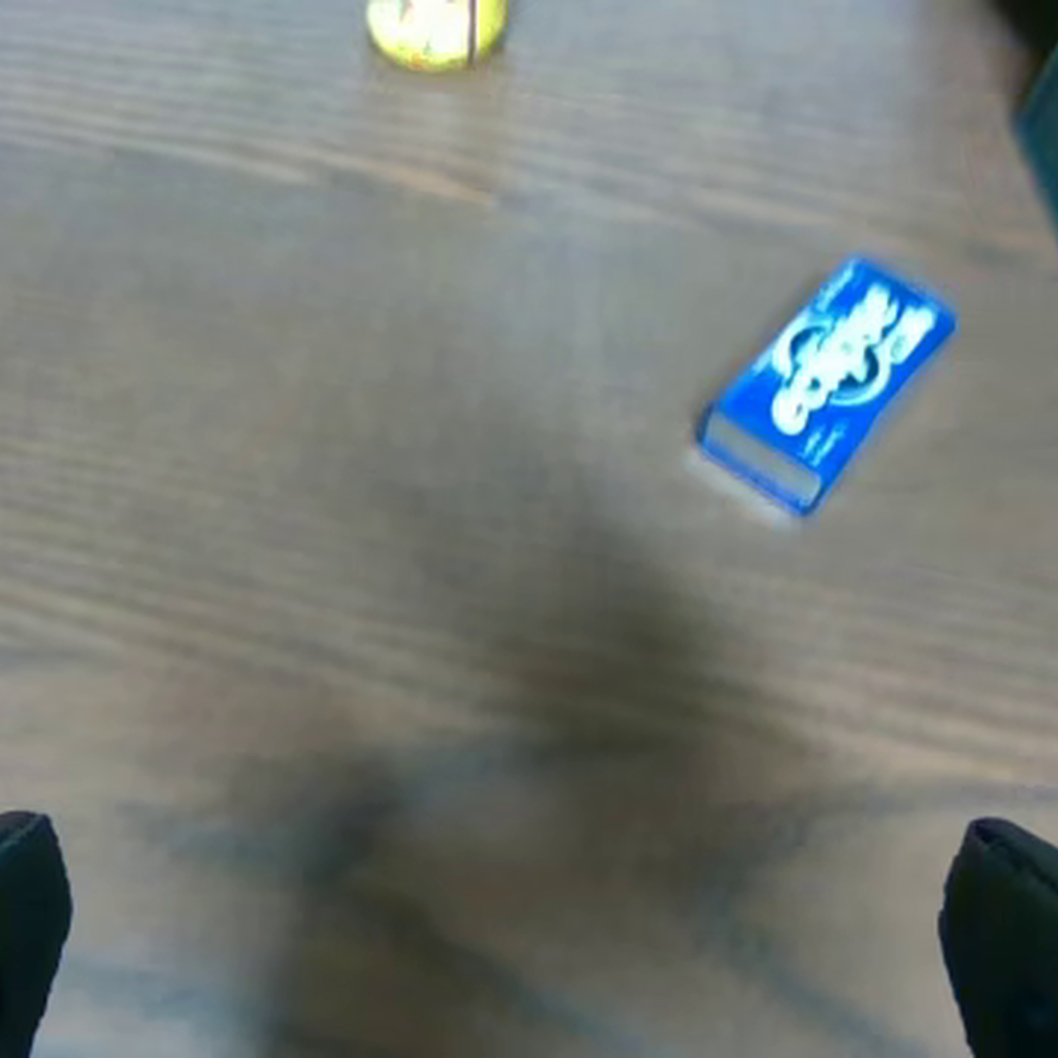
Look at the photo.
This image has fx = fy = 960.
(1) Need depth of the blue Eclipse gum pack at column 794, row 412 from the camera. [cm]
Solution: 26
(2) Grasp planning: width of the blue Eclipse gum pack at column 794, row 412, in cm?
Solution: 3
